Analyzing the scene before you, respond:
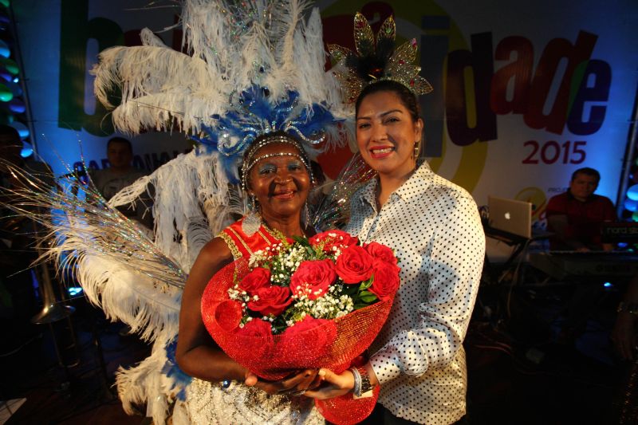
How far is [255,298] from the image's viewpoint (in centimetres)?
107

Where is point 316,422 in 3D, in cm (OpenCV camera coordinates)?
(-1, 104, 161)

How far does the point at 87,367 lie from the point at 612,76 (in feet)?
30.3

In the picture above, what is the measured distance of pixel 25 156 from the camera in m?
4.94

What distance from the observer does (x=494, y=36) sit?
18.7 ft

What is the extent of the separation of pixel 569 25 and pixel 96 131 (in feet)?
27.7

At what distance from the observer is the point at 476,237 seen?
1356mm

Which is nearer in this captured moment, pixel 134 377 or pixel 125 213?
pixel 134 377

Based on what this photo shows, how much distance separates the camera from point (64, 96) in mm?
5363

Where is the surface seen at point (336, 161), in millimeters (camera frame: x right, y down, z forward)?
(323, -920, 5859)

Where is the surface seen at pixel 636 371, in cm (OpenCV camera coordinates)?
(188, 94, 192)

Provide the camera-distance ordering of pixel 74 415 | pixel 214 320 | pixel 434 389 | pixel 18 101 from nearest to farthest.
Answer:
pixel 214 320
pixel 434 389
pixel 74 415
pixel 18 101

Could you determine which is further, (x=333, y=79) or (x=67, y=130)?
(x=67, y=130)

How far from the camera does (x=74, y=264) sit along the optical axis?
6.51 ft

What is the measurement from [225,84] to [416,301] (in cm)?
145

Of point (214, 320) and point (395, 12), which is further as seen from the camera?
point (395, 12)

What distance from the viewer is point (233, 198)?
6.79 ft

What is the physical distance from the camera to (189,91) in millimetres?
1725

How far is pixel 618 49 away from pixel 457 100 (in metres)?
2.93

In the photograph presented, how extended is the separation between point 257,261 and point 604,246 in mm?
5434

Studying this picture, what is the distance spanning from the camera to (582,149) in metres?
6.11

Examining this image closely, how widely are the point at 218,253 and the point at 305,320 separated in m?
0.71

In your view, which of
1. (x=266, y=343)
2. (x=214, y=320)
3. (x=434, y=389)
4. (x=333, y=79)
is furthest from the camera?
(x=333, y=79)
